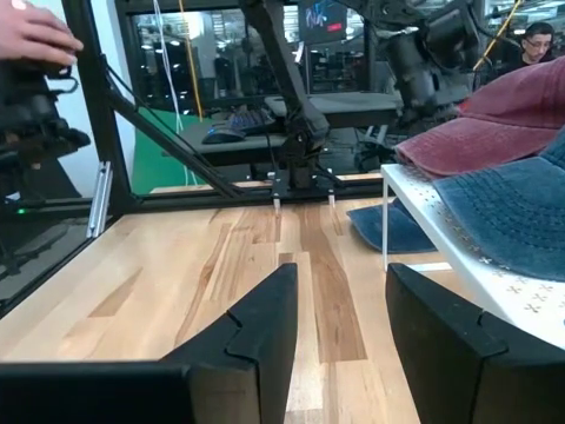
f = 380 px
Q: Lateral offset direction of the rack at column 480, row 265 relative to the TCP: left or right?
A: right
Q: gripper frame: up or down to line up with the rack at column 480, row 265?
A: down
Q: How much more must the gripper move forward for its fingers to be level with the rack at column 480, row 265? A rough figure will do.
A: 9cm
